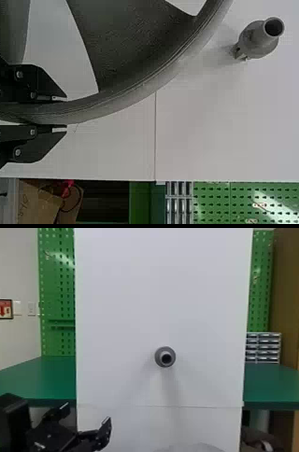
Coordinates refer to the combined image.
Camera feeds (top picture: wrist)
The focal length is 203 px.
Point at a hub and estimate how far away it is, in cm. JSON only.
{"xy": [259, 39], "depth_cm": 35.9}
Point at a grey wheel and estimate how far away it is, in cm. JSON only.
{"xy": [135, 89], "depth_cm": 11.9}
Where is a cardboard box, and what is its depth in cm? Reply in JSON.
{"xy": [38, 201], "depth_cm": 74.3}
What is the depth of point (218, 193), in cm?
125.3
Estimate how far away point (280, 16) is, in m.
0.458
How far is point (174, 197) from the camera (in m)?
1.112
